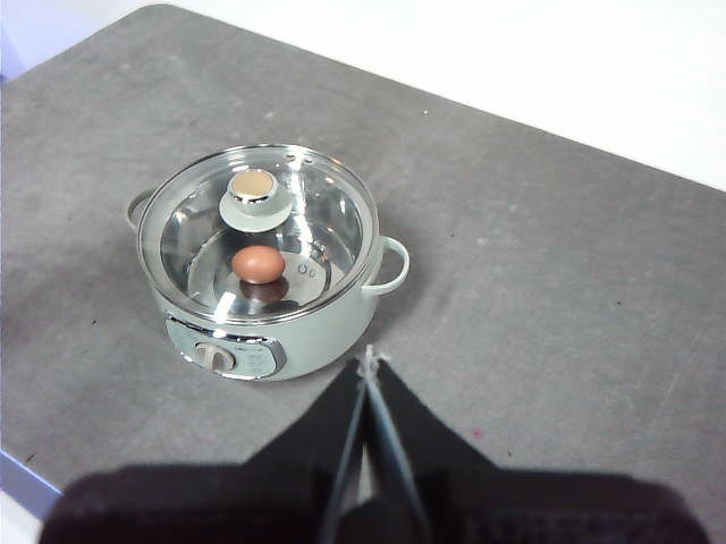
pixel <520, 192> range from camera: 29.4 in
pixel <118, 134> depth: 31.0 in
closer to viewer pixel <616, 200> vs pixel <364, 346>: Pixel <364, 346>
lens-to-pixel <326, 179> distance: 22.2 in
